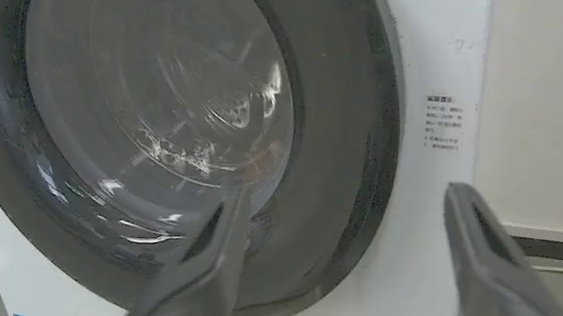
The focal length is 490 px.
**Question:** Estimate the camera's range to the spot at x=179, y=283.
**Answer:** About 8.7 cm.

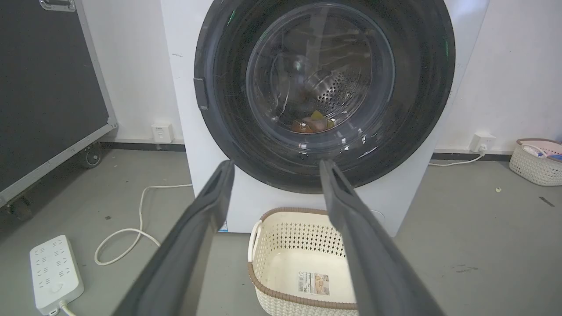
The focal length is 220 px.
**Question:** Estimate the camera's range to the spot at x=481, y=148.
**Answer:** About 108.7 cm.

